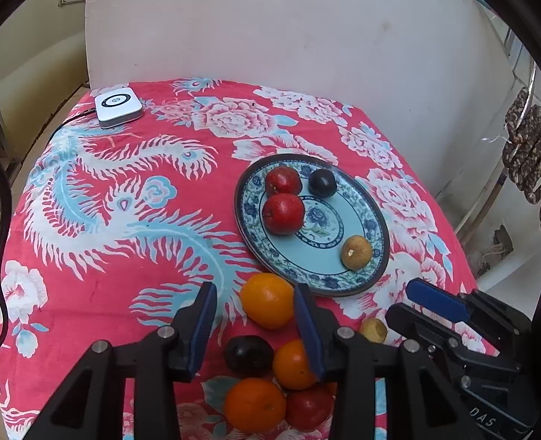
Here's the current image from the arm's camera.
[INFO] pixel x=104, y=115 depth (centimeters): 20
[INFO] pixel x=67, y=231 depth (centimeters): 13
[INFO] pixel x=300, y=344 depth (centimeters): 11
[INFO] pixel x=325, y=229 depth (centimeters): 20
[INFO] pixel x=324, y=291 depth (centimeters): 15
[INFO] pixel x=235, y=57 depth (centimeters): 31
